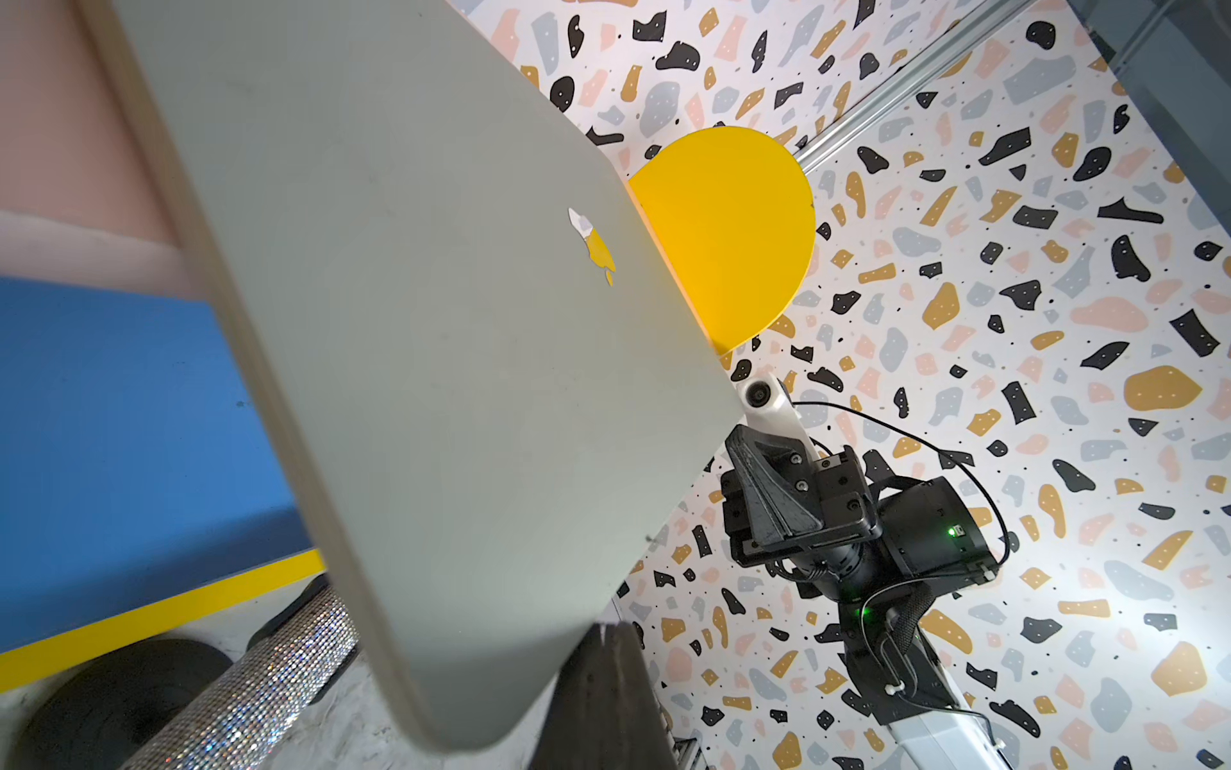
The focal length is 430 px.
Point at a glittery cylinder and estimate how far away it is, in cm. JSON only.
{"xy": [237, 720], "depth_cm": 18.0}
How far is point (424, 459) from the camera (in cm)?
6.6
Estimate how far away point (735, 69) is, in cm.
47.2
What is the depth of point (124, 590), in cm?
22.7
